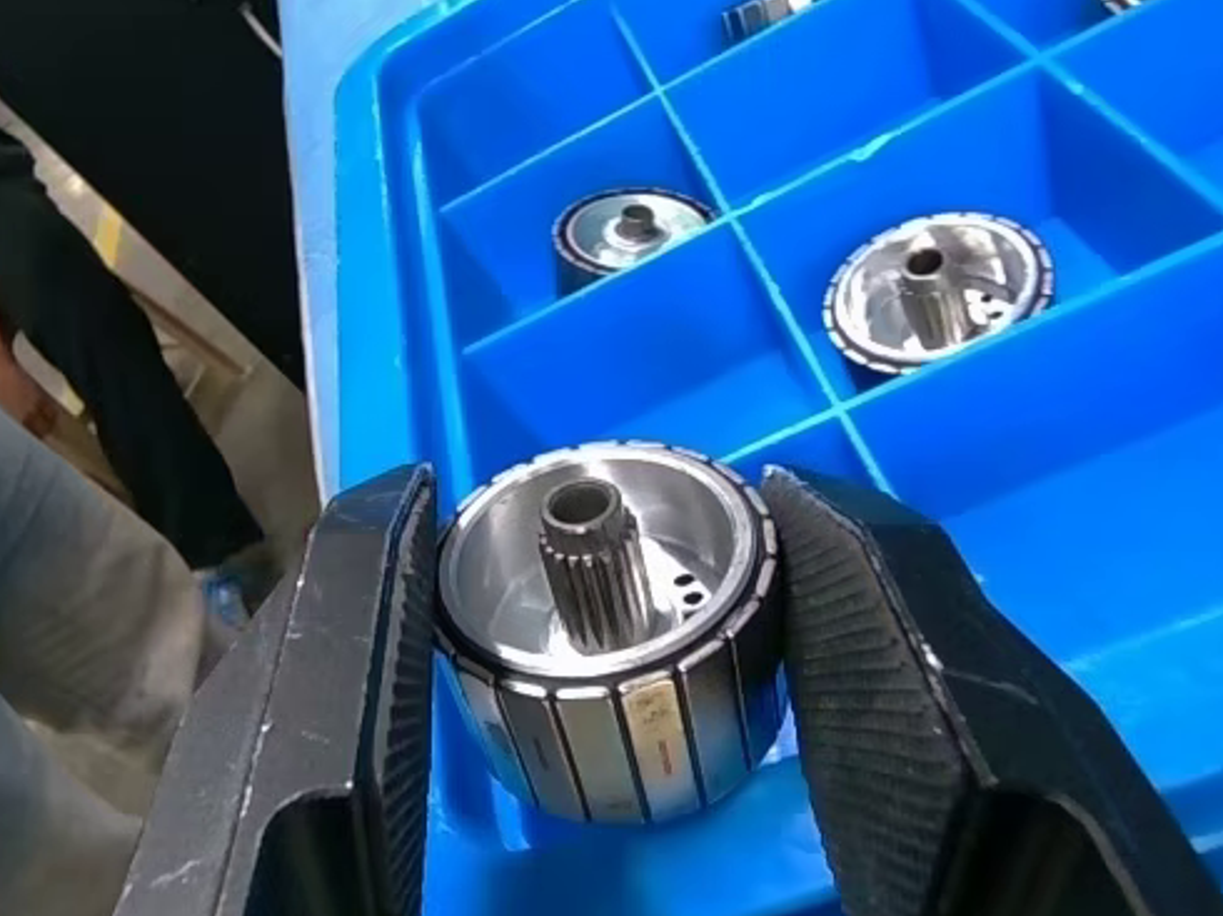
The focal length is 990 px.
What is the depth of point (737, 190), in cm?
21.6
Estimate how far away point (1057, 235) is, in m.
0.169
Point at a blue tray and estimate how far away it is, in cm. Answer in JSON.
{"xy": [1104, 453], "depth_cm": 14.5}
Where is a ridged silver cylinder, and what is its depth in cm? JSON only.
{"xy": [592, 562], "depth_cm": 8.5}
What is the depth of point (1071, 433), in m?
0.141
